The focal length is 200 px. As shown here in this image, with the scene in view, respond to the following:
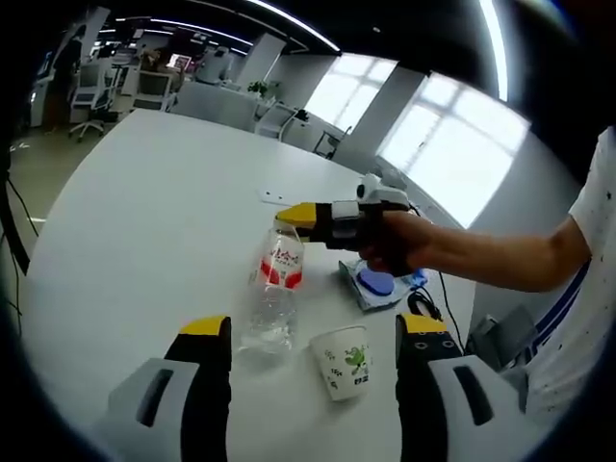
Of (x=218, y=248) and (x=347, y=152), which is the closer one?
(x=218, y=248)

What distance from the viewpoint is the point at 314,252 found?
39.5 cm

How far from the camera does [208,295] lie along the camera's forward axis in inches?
8.32

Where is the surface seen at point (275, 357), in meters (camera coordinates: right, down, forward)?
(-0.043, 0.146, 0.194)

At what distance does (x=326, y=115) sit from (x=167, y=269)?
4197 millimetres

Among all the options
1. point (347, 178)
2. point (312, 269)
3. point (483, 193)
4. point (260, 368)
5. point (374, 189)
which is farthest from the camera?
point (483, 193)

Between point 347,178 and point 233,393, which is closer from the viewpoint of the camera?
point 233,393

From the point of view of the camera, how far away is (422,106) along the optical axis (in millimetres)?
2288

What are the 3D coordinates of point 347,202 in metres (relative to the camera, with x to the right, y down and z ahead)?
(0.041, -0.032, 0.239)

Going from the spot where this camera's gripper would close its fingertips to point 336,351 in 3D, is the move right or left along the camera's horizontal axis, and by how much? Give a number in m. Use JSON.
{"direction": "right", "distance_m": 0.027}

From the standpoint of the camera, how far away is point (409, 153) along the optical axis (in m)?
2.49

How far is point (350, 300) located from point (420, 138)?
2.85m

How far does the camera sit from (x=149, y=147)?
0.36 meters

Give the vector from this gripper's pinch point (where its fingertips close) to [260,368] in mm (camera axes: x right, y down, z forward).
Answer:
(-55, 99, 50)

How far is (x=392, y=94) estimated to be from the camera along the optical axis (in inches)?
101.19

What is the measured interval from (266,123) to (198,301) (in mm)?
2526

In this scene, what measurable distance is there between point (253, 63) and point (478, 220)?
609.9 centimetres

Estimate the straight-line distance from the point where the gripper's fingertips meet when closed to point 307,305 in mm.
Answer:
170

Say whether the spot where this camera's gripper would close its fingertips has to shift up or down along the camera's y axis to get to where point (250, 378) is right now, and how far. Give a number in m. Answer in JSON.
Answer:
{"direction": "down", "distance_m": 0.104}

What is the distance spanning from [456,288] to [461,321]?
0.26m

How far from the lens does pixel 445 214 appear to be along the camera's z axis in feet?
6.93

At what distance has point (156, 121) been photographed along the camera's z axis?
19.08 inches

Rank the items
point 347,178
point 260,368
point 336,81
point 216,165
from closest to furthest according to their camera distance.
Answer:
point 260,368
point 216,165
point 347,178
point 336,81

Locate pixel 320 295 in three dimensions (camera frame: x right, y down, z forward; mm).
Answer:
(10, 105, 312)

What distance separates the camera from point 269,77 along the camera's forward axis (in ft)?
15.67

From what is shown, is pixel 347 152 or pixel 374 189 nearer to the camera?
pixel 374 189

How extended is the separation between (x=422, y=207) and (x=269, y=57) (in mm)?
5498
